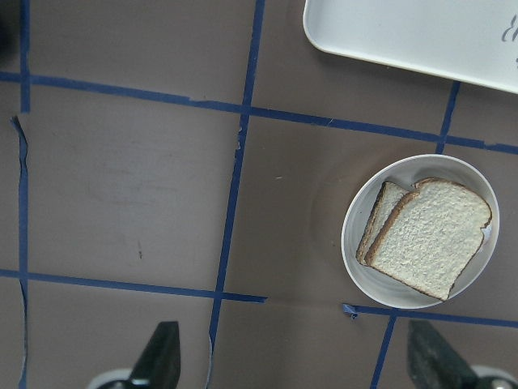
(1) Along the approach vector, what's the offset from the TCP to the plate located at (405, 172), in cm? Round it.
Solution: 31 cm
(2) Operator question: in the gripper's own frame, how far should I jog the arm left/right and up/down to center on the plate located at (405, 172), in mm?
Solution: 162 mm right; 52 mm up
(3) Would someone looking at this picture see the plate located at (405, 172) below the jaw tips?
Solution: no
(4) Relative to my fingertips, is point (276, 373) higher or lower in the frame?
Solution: lower
